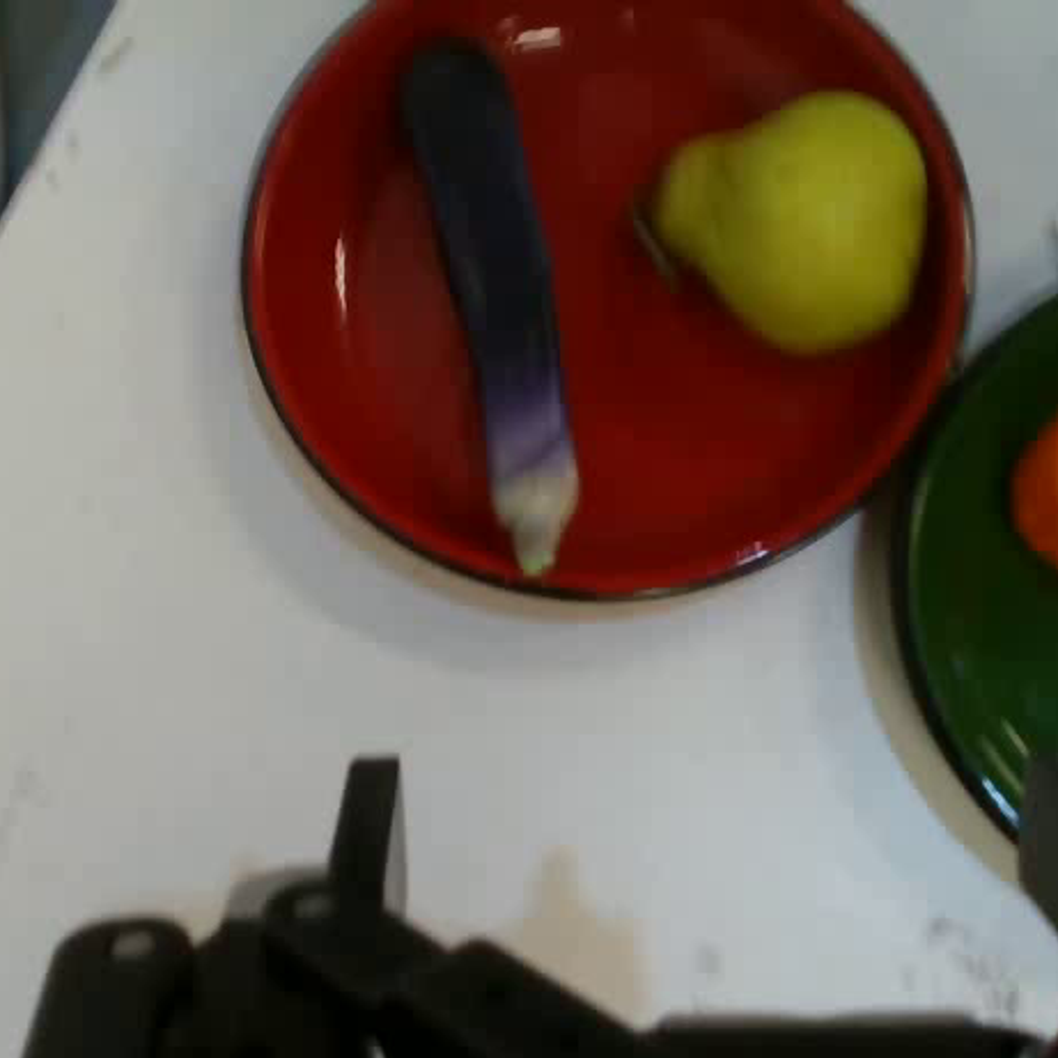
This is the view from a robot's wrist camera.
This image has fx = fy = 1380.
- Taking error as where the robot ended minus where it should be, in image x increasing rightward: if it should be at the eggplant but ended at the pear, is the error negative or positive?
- Positive.
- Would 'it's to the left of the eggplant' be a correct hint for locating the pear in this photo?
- No.
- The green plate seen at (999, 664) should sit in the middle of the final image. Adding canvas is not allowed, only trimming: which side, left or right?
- Left.
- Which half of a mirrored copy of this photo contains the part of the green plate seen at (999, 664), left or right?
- Left.
